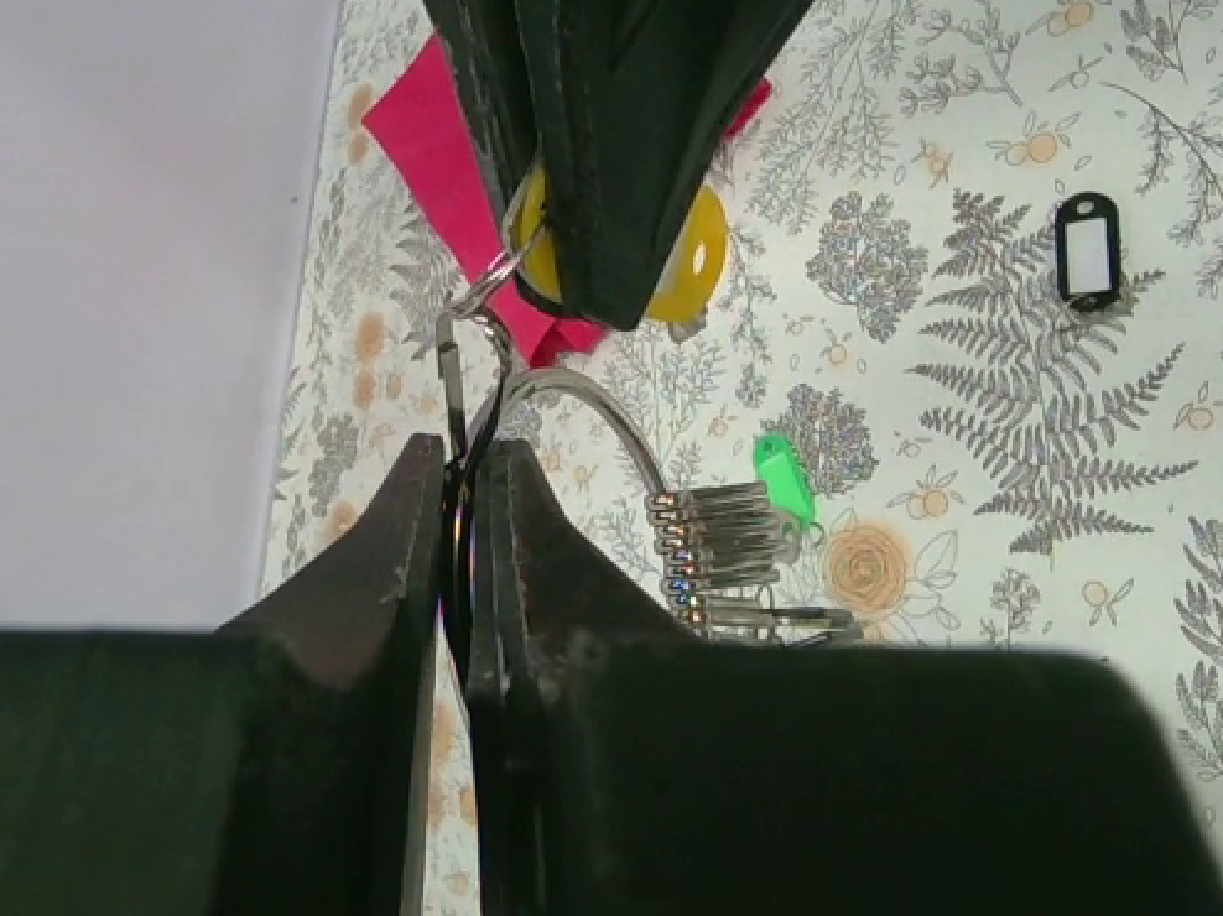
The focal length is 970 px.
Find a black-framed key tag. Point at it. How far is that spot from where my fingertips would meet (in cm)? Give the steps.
Where the fingertips would meet: at (456, 455), depth ≈ 14.9 cm
Black-framed key tag: at (1088, 216), depth ≈ 37.8 cm
Ahead = object depth - fingertip depth = 37.8 - 14.9 = 22.9 cm
Right of the fingertips ≈ 24.4 cm
Down from the fingertips ≈ -6.5 cm
Straight-line distance = sqrt(ahead^2 + right^2 + down^2) = sqrt(22.9^2 + 24.4^2 + (-6.5)^2) = 34.1 cm
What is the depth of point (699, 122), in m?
0.131
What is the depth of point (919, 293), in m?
0.427
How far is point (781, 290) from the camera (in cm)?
48.0
